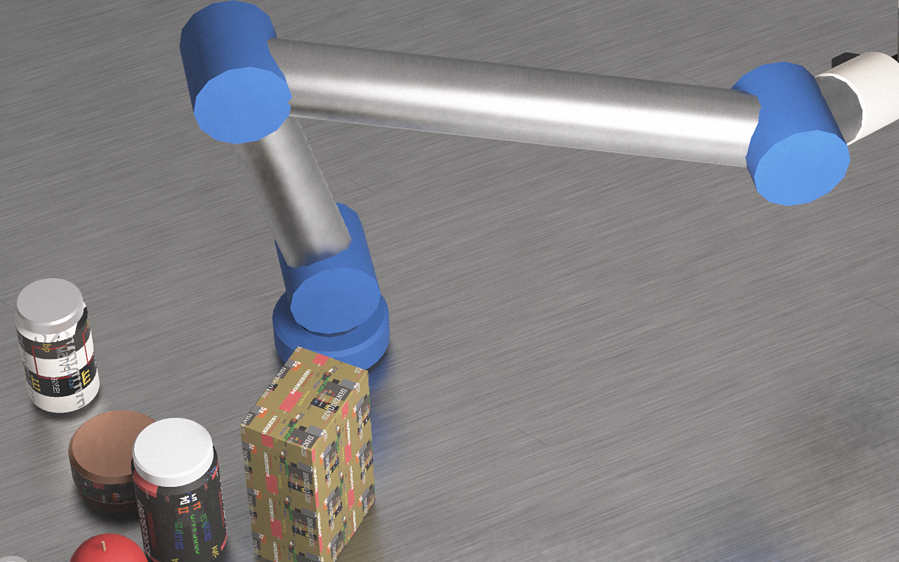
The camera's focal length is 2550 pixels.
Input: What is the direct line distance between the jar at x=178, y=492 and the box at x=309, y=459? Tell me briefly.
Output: Roughly 0.12 meters.
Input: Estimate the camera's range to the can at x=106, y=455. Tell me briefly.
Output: Roughly 2.20 meters from the viewpoint.
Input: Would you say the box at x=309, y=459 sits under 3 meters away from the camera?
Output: Yes
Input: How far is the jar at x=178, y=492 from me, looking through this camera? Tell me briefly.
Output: Estimated at 2.08 meters.
